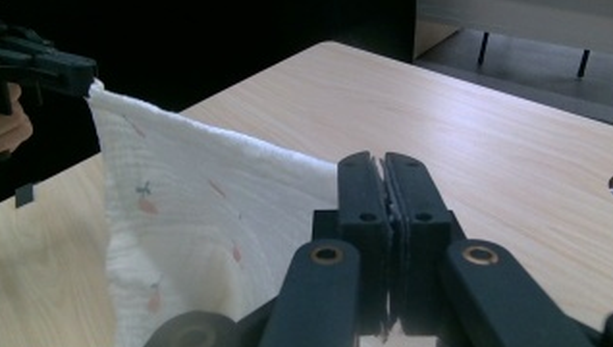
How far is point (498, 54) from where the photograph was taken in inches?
77.89

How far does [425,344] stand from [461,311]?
0.261 meters

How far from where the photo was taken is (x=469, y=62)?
1985 mm

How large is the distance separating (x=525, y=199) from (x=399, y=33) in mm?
1234

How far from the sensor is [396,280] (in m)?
0.083

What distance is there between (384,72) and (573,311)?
0.429m

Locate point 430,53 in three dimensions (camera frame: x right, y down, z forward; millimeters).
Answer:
(656, -635, 2141)

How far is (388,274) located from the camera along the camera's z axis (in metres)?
0.082

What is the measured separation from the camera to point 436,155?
0.451 meters

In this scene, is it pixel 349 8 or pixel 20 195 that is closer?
pixel 20 195

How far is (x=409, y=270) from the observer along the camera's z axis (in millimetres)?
78

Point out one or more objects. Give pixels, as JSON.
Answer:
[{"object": "cloth", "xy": [184, 211]}]

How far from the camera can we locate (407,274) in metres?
0.078

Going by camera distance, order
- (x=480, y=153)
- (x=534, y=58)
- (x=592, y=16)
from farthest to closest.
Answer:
(x=534, y=58) > (x=592, y=16) > (x=480, y=153)

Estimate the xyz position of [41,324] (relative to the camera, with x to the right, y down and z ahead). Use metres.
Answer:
(-0.233, 0.134, 0.391)

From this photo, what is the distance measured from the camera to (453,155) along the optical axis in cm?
44.5

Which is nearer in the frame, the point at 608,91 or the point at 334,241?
the point at 334,241

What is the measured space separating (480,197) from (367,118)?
19.7cm
